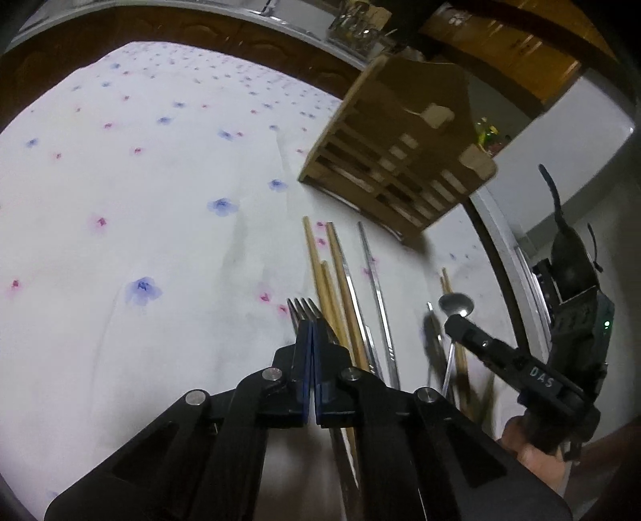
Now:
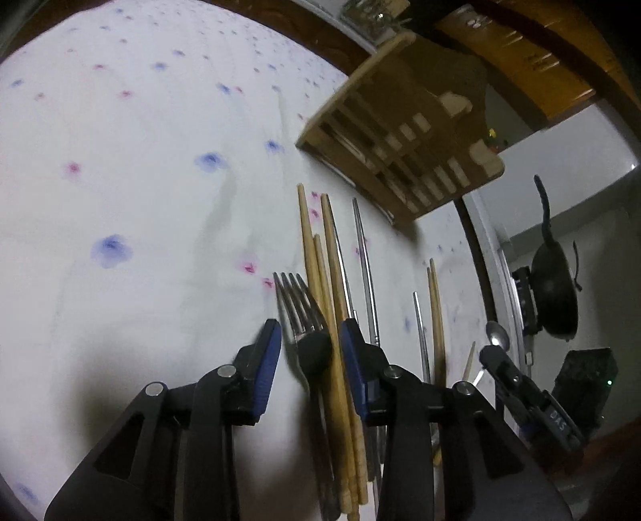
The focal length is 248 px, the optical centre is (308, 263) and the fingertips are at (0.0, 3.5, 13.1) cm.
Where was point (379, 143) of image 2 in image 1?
[373, 167]
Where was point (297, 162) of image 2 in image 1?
[300, 196]
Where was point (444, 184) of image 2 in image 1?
[441, 195]
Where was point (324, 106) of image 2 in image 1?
[319, 139]
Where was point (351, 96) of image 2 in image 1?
[339, 128]
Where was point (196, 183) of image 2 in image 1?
[210, 227]
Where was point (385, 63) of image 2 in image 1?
[364, 90]
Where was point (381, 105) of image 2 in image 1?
[368, 131]
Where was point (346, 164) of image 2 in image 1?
[347, 191]
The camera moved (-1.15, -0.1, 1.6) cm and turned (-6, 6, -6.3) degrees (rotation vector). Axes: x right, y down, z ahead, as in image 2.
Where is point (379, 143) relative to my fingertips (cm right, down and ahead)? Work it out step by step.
In image 1: (373, 167)
Lens distortion: too large to triangulate
Estimated depth ≈ 17.8 cm
Right of the camera ≈ 5.7 cm
Down from the camera ≈ -9.7 cm
From the fingertips = (right, down, depth) - fingertips = (5.7, -9.7, 17.8) - (0.0, 3.5, 13.1) = (5.7, -13.2, 4.7) cm
Would the fingertips close on that exact spot? no
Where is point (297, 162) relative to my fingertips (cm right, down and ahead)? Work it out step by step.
In image 1: (300, 196)
Lens distortion: too large to triangulate
Estimated depth ≈ 18.4 cm
Right of the camera ≈ -0.9 cm
Down from the camera ≈ -7.9 cm
From the fingertips = (right, down, depth) - fingertips = (-0.9, -7.9, 18.4) - (0.0, 3.5, 13.1) = (-0.9, -11.4, 5.3) cm
Would the fingertips close on that exact spot? no
